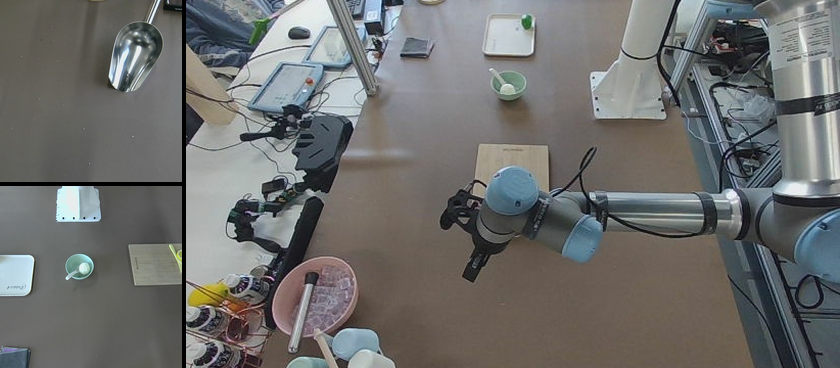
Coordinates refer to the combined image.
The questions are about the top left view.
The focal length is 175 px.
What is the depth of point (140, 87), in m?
0.38
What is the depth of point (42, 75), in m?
0.40
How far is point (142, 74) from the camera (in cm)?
36.8
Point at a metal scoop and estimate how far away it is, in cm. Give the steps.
Pixel: (134, 61)
Edge pixels: (118, 33), (158, 56)
Size in the image = √((158 − 118)² + (56 − 33)²) = 46 px
True size ≈ 9.7 cm
Depth = focal length × true size ÷ size in the image = 175 × 9.7 ÷ 46 = 36.9 cm
